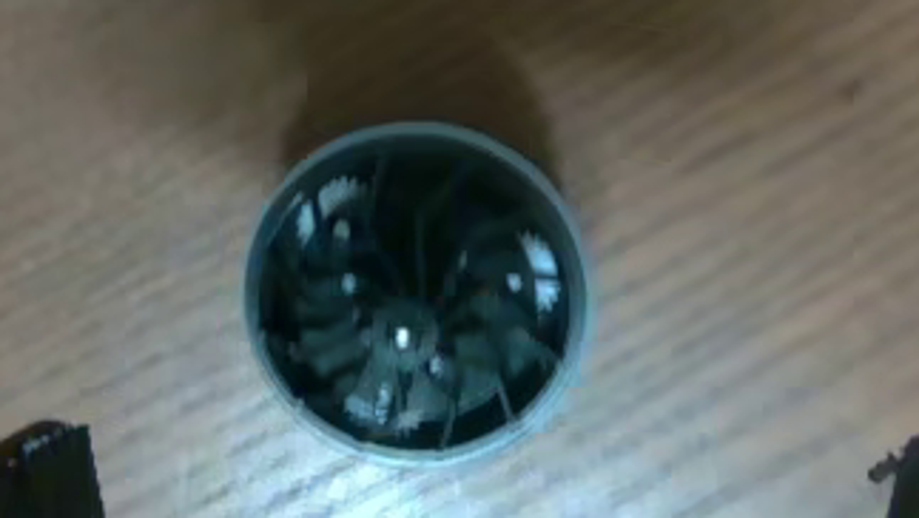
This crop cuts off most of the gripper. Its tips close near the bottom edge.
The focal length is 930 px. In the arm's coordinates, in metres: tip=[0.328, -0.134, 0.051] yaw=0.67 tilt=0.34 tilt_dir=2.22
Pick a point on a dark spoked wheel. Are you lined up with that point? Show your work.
Dark spoked wheel: pixel (416, 288)
Where the gripper would land: (478, 384)
Error right in the image ≈ -0.009 m
Error up in the image ≈ 0.014 m
Image right, in the arm's axes = (cos(yaw), sin(yaw)) = (cos(0.67), sin(0.67)) = (0.784, 0.621)
Image up, in the arm's axes = (-sin(yaw), cos(yaw)) = (-0.621, 0.784)
Move = error right × image right + error up × image up = -0.009 × (0.784, 0.621) + 0.014 × (-0.621, 0.784) = (-0.016, 0.005) m
Target = tip + move = (0.328, -0.134) + (-0.016, 0.005) = (0.312, -0.129) m
Distance to move = √((-0.016)² + 0.005²) = 0.017 m
Lined up (within 0.02 m)? 0.017 < 0.02, so yes
